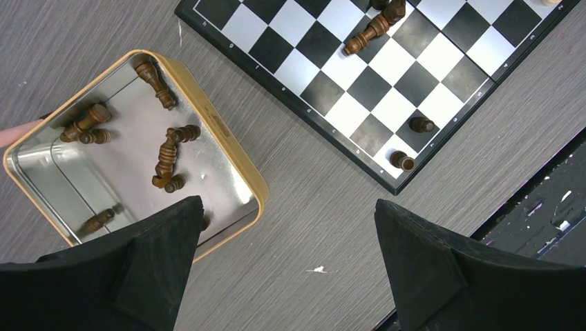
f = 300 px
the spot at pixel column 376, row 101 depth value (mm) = 287
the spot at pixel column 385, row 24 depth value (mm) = 258
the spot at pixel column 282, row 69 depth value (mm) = 284
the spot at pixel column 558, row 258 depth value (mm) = 326
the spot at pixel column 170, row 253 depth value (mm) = 109
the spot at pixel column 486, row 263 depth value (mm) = 66
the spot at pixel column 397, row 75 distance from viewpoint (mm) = 281
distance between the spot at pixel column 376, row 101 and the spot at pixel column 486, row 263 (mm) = 240
